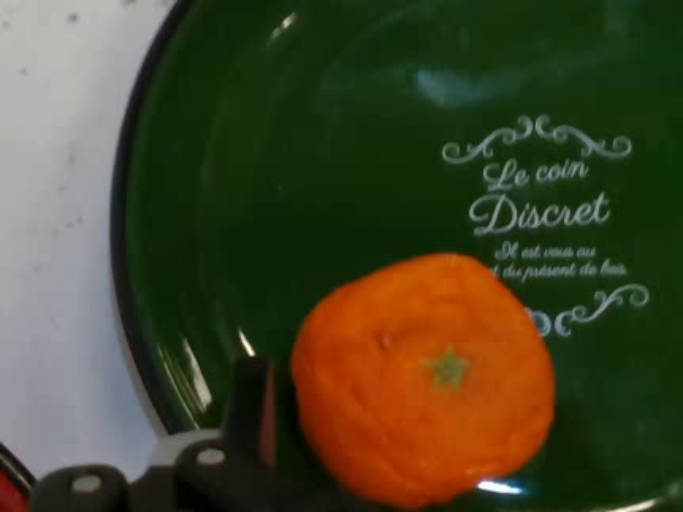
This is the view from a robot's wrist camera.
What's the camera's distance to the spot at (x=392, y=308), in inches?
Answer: 8.7 in
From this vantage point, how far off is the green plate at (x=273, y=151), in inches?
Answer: 10.8 in
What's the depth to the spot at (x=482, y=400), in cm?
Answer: 21.8 cm
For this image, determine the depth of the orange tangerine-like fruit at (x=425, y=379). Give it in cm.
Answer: 21.7 cm
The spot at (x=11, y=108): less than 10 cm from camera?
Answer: No
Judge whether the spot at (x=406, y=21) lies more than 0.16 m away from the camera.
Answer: Yes
